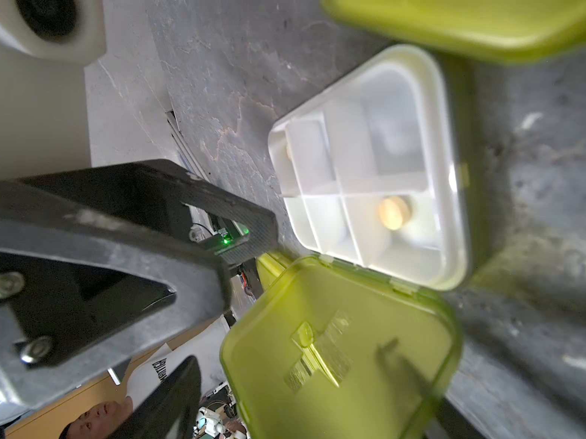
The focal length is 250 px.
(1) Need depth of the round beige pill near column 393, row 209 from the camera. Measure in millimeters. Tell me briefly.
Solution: The round beige pill near column 393, row 209 appears at a camera distance of 83 millimeters.
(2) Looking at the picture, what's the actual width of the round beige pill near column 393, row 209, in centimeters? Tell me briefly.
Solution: The breadth of the round beige pill near column 393, row 209 is about 1.0 centimeters.
